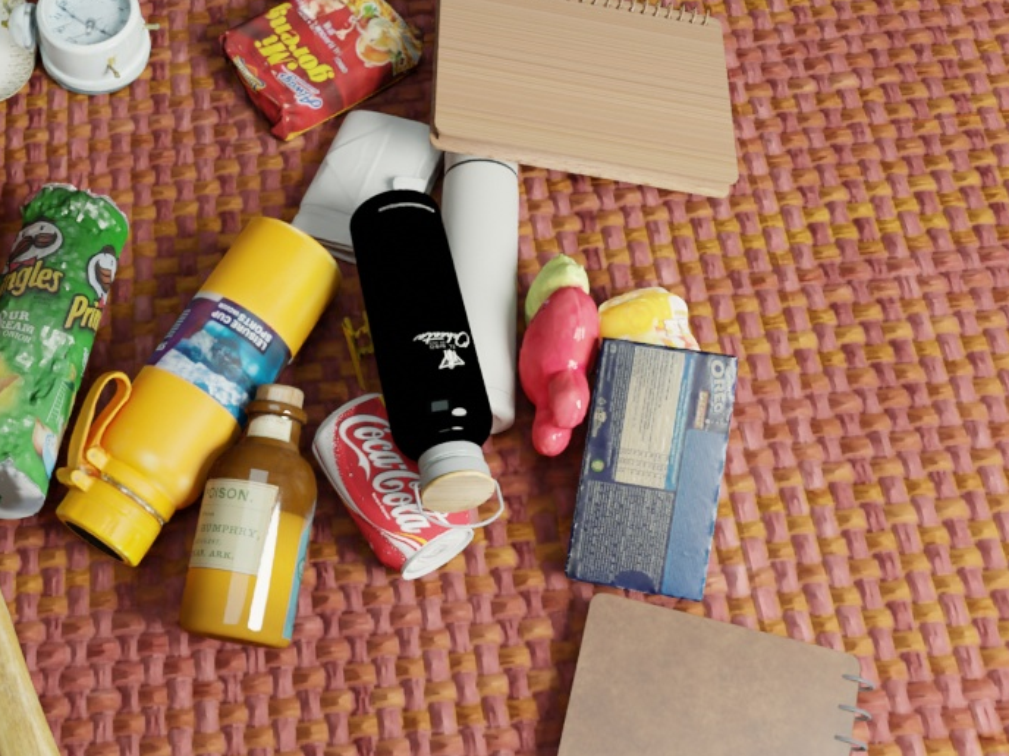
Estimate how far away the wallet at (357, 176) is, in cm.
94.6
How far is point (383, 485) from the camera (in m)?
0.797
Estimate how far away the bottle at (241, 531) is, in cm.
81.5
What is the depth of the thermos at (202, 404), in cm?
85.9
